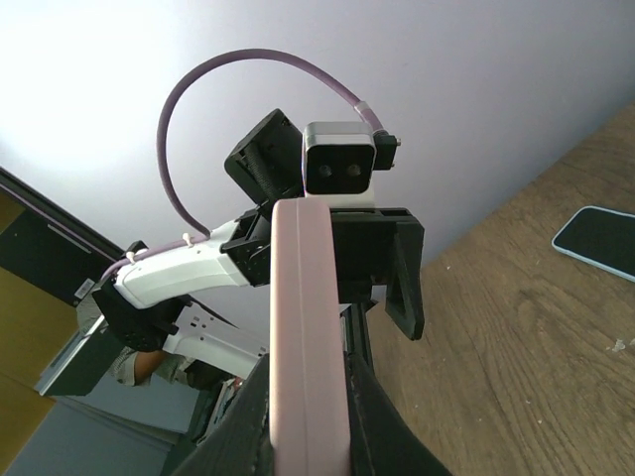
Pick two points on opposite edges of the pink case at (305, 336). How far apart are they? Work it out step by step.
Real size ≈ 1.2 cm
Edges: (271, 336), (340, 336)
Apparent size = 340 - 271 = 69 px
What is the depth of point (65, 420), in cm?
292.6
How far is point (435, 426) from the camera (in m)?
0.52
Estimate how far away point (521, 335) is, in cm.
50.5
